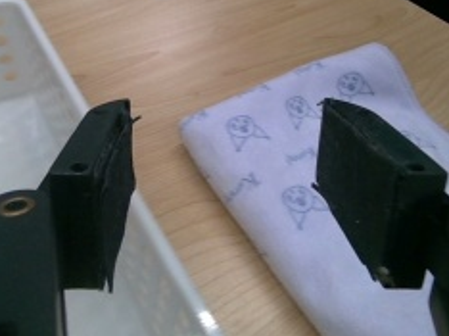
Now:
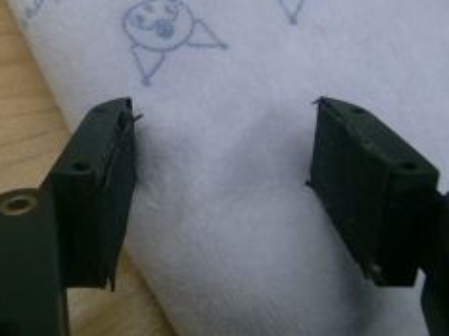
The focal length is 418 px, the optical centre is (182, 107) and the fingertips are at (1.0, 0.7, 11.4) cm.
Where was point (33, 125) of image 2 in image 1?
[234, 251]
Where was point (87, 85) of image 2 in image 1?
[272, 230]
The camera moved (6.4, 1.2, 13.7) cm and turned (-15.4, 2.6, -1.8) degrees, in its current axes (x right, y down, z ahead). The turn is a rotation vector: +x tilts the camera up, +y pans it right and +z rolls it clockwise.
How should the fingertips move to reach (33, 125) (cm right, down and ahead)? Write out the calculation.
Same point in image 1: (234, 251)
Lens distortion: small
With the camera's turn undone = (234, 251) rotated by (15.4, -2.6, 1.8) degrees = (210, 134)
Shift in x = 210 − 33 = 177 px
Pixels from centre = 210 − 182 = 28 px
Depth = (focal length × move right − pixels from centre × move ahead) ÷ shift = (418 × 6.4 − 28 × 13.7) ÷ 177 = (2675.2 − 383.6) ÷ 177 = 2291.6 ÷ 177 = 12.9 cm
Right of the camera = (x − centre x) × depth ÷ focal length = (33 − 182) × 12.9 ÷ 418 = -4.6 cm
Down from the camera = (y − centre y) × depth ÷ focal length = (125 − 107) × 12.9 ÷ 418 = 0.6 cm
Offset = (right, down, depth) − fingertips = (-4.6, 0.6, 12.9) − (1.0, 0.7, 11.4) = (-5.6, -0.1, 1.5) cm
Would the fingertips close on that exact spot? no
